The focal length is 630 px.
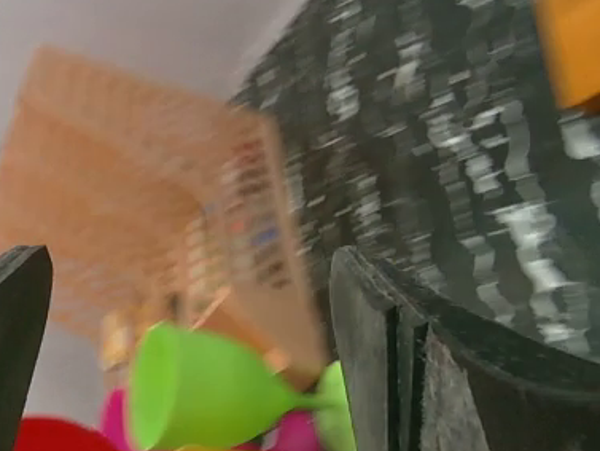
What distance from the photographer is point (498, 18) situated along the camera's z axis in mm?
450

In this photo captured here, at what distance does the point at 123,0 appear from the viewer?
2.393ft

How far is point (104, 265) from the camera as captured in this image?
2.551 feet

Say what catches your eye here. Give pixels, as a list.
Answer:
- green glass (210, 388)

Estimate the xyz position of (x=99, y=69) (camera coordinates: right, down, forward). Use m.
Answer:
(-0.207, -0.162, 0.622)

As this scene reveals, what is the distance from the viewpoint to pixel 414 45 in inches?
20.57

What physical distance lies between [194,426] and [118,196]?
39.4cm

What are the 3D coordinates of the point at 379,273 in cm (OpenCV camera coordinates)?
(1.6, 1.0, 13.4)

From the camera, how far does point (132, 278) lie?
30.99 inches

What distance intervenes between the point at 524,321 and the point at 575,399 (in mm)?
339

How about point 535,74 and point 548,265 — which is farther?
point 535,74

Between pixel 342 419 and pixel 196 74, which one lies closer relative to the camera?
pixel 342 419

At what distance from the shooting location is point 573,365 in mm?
79

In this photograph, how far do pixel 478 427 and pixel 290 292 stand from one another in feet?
1.603

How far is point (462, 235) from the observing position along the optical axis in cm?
44.0

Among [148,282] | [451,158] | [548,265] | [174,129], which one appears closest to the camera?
[548,265]

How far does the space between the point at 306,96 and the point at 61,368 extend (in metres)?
0.577

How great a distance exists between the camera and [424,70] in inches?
19.94
